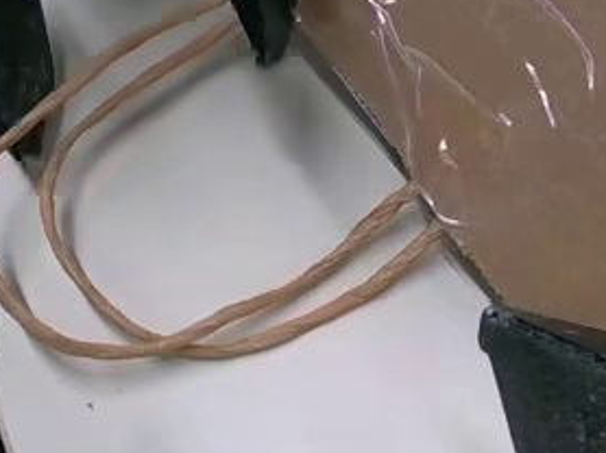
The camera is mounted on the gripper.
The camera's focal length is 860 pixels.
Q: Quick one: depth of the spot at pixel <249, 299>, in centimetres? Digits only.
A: 19.0
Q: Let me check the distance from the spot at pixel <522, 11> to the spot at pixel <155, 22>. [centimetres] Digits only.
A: 9.2
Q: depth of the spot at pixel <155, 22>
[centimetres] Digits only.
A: 22.5
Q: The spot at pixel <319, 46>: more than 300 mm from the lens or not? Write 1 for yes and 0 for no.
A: 0
